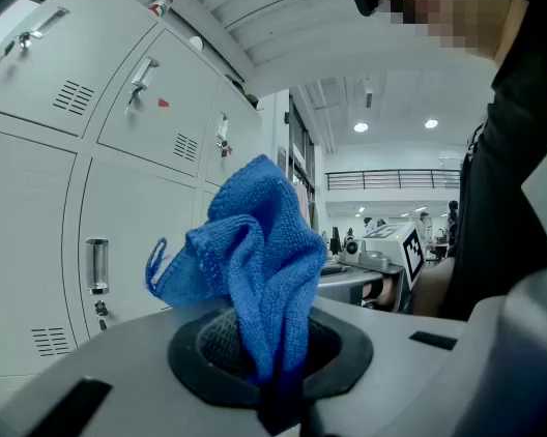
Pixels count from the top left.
Query: Say whether the spot at pixel column 135, row 182 is located less than 10 centimeters from the camera that shot this.
Result: no
Query: Estimate the distance that separates the spot at pixel column 157, row 90 and the spot at pixel column 286, row 210. Give it in cm. Just the number.
Result: 47.2
Query: What's the range from the camera to the spot at pixel column 157, row 90? Give it in cm. Just the number.
Result: 26.5
